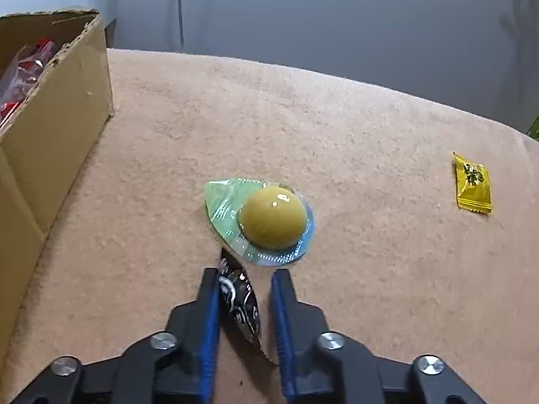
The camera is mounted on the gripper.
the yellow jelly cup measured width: 2.7 centimeters.
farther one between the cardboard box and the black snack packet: The black snack packet.
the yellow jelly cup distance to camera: 12.9 centimeters.
